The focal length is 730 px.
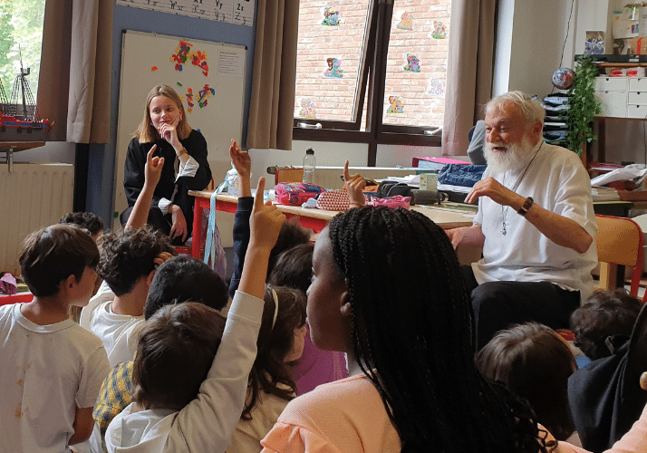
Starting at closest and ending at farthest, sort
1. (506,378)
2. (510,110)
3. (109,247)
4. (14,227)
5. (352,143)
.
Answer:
(506,378) < (109,247) < (510,110) < (14,227) < (352,143)

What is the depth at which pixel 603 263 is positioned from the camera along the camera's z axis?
297 centimetres

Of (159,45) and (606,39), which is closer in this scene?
(159,45)

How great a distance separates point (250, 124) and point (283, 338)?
354 cm

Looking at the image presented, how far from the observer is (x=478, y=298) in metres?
2.51

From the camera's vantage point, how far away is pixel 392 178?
3.77m

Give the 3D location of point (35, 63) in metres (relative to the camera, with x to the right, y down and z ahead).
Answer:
(-1.62, -0.91, 4.13)

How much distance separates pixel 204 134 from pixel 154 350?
11.6 feet

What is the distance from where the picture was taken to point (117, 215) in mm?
4398

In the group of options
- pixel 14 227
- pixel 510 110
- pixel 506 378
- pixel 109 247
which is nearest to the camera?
pixel 506 378

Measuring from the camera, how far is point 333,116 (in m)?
5.76

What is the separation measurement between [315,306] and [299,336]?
0.60 meters

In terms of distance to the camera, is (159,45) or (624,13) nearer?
(159,45)

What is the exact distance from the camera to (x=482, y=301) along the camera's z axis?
2.49 metres

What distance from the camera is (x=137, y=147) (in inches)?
154

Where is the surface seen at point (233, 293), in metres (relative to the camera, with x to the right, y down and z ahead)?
(-0.23, 0.17, 1.91)

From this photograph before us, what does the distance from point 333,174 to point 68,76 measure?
1.92 m

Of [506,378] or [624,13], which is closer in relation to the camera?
[506,378]

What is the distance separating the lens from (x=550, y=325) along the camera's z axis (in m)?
2.48

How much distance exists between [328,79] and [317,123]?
36cm

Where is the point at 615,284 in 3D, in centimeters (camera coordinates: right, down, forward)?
(119, 24, 300)

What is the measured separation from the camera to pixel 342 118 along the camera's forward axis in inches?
230

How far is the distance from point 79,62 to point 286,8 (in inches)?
60.1
